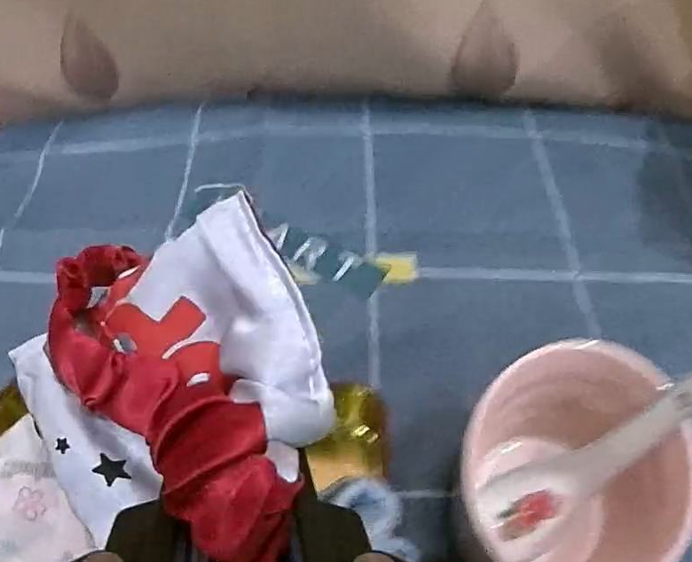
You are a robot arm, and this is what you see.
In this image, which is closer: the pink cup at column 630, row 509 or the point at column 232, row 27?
The pink cup at column 630, row 509.

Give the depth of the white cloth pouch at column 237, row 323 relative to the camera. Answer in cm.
11.7 cm.

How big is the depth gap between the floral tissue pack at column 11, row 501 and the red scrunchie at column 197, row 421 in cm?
8.5 cm.

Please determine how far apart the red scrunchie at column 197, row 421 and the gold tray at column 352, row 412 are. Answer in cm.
12.0 cm.

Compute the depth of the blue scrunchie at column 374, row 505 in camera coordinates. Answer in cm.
16.6 cm.

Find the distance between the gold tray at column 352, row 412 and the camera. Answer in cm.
20.7 cm.

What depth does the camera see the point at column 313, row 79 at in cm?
37.5 cm.

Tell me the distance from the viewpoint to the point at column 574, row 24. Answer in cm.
33.8 cm.

